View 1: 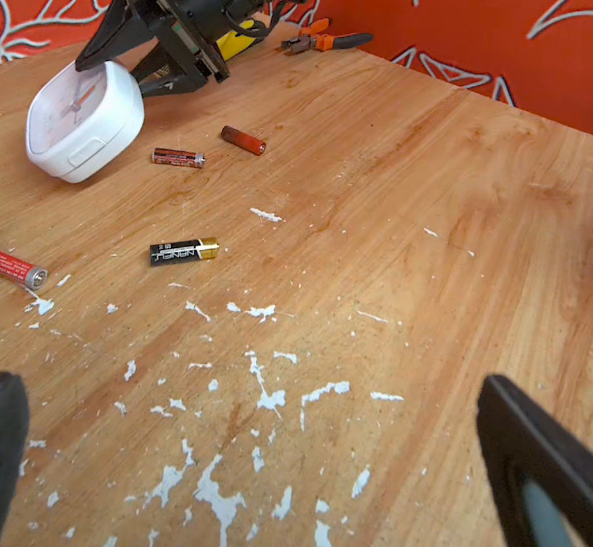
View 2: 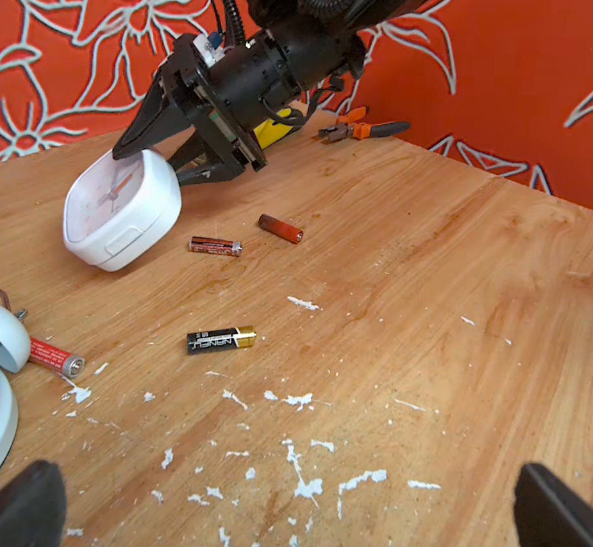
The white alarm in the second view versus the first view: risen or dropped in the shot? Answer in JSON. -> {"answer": "dropped"}
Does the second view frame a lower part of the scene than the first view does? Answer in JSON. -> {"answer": "no"}
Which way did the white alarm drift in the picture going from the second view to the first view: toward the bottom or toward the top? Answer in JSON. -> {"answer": "toward the top"}
